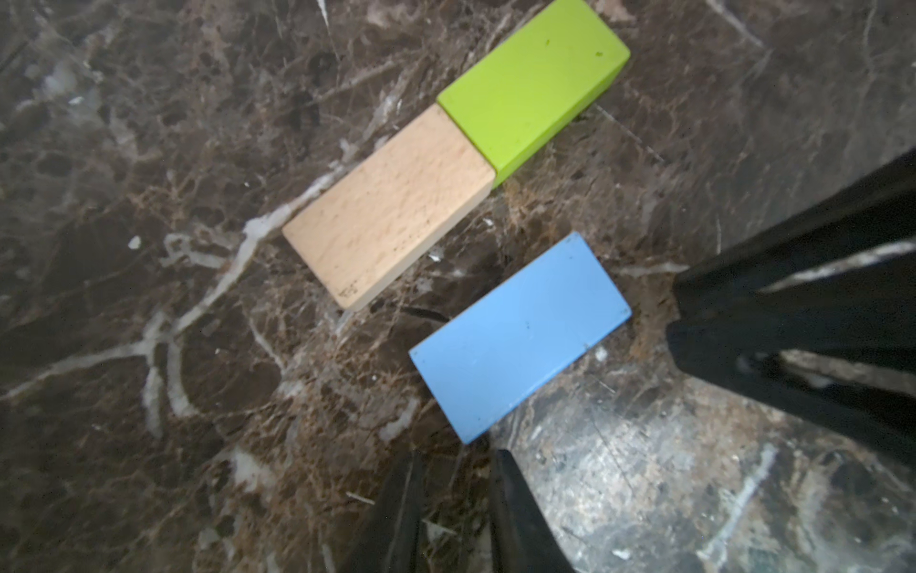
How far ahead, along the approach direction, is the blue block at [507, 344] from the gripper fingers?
The along-axis distance from the fingertips to the blue block at [507, 344] works out to 11 mm.
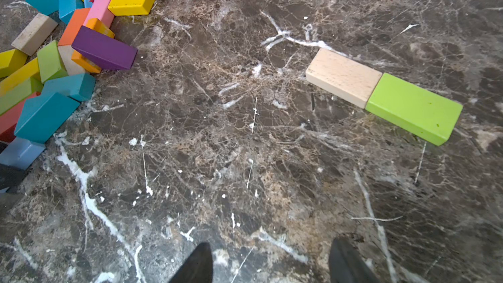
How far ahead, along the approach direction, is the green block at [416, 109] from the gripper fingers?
The along-axis distance from the fingertips to the green block at [416, 109] works out to 96 mm.
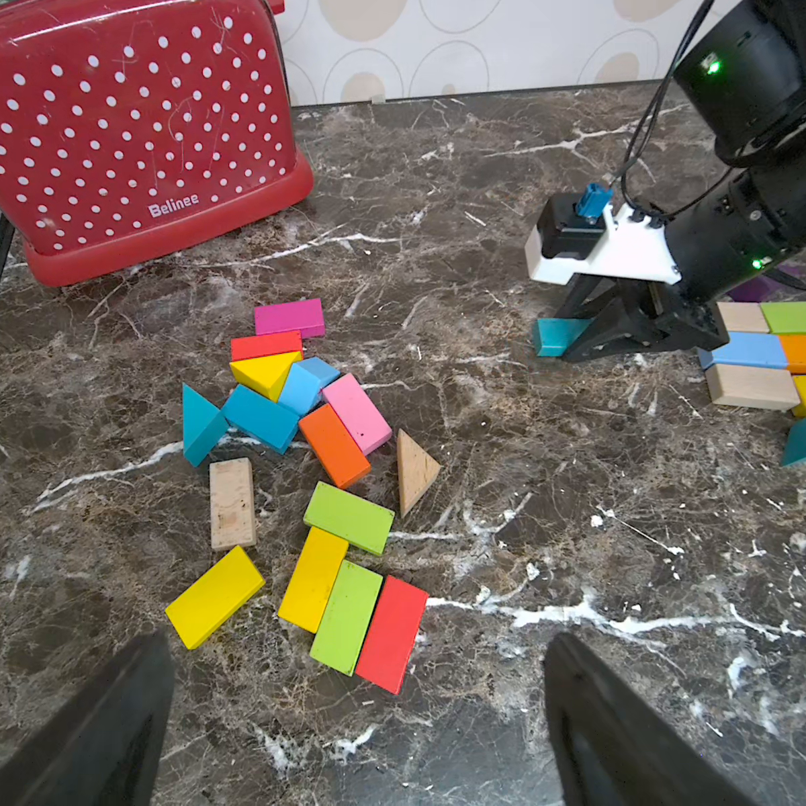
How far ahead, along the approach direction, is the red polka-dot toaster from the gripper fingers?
The along-axis distance from the fingertips to the red polka-dot toaster works out to 321 mm.
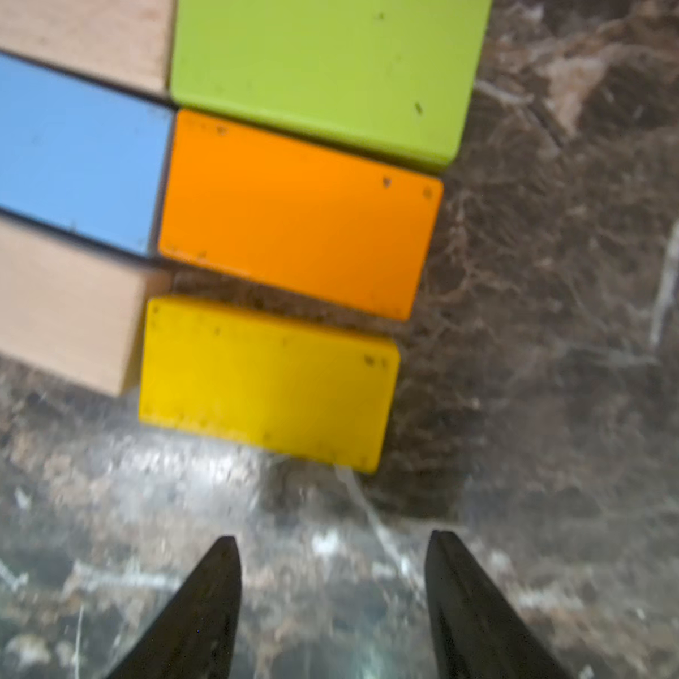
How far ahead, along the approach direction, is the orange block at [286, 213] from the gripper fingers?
The along-axis distance from the fingertips to the orange block at [286, 213] works out to 21 mm.
